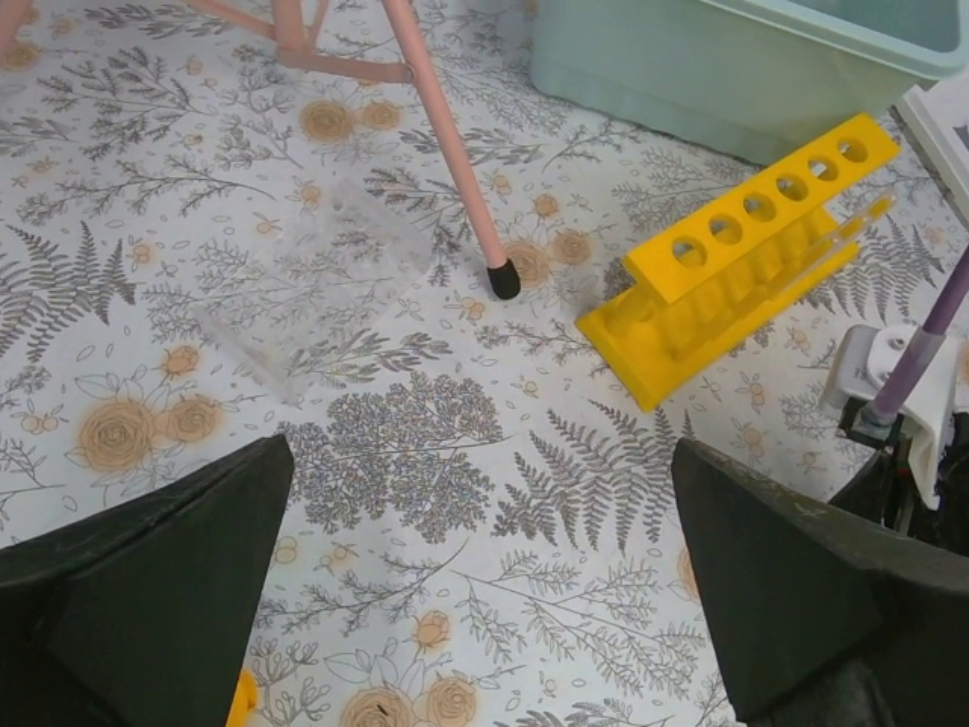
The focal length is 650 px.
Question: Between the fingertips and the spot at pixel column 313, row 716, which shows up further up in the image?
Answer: In the image, the fingertips appear further up.

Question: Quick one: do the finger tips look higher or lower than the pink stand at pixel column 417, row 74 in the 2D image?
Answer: In the 2D image, the finger tips appear lower than the pink stand at pixel column 417, row 74.

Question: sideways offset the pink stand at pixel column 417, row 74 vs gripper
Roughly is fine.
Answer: 0.04 meters to the left, more or less.

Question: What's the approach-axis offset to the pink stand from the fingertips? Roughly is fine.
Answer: 0.27 meters ahead.

